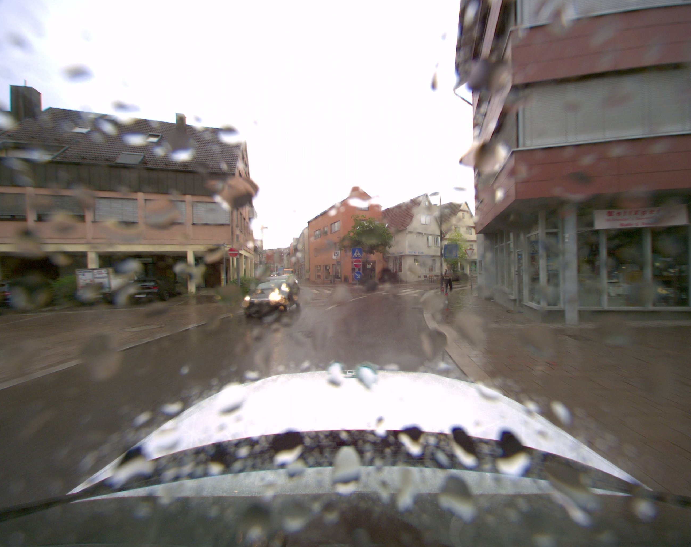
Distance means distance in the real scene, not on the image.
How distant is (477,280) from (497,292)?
87.4 inches

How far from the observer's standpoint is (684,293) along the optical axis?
6.73 m

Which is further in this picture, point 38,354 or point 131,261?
point 131,261

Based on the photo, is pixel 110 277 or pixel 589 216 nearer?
pixel 589 216

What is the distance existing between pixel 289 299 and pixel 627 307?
10.3 meters

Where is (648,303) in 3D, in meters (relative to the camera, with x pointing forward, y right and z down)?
(6.65, 7.96, 0.76)

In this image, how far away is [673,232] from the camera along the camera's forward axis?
6.83m

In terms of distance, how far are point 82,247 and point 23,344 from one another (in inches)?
514

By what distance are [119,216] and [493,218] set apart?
21291mm

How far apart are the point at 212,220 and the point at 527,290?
60.7 ft

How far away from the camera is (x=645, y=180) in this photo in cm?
594

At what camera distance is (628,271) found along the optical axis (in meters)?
6.98

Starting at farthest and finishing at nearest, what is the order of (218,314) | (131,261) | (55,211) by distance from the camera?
(131,261) → (55,211) → (218,314)

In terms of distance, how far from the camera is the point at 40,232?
15856 millimetres

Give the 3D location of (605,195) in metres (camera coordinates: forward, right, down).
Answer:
(6.46, 6.63, -1.95)

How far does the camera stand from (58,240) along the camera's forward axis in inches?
633

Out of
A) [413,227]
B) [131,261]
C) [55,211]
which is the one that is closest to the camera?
[55,211]

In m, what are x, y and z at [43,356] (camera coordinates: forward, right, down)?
(5.67, -6.43, 1.74)

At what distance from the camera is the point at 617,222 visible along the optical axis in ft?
21.5

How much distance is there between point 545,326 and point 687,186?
4305mm

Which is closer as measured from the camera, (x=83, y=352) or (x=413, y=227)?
(x=83, y=352)

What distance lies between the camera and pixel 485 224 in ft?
34.7

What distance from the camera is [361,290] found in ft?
64.6
